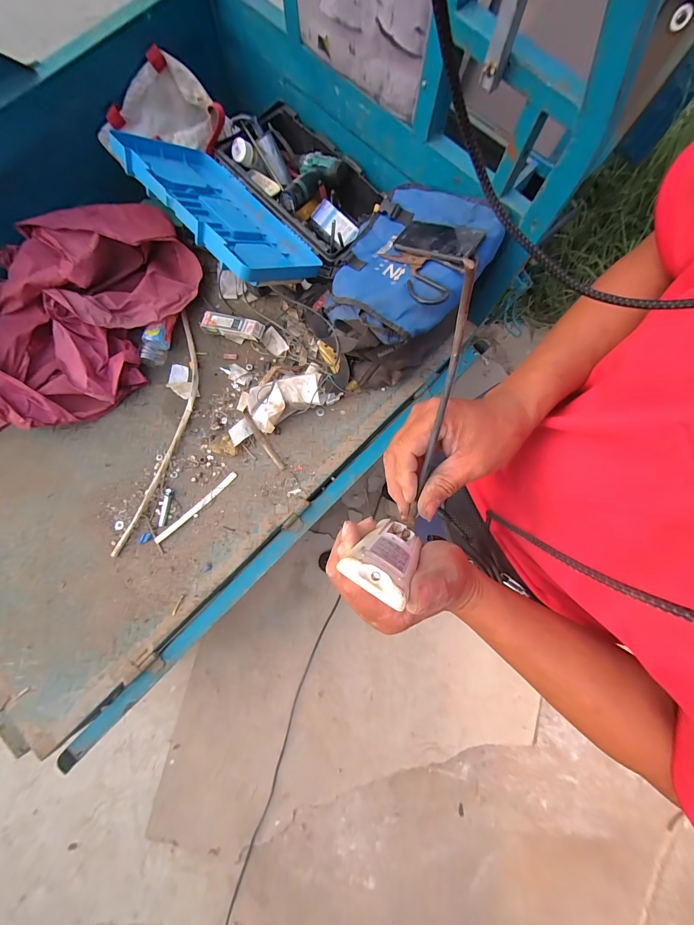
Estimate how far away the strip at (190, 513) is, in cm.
81.1
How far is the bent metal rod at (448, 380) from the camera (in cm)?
25.7
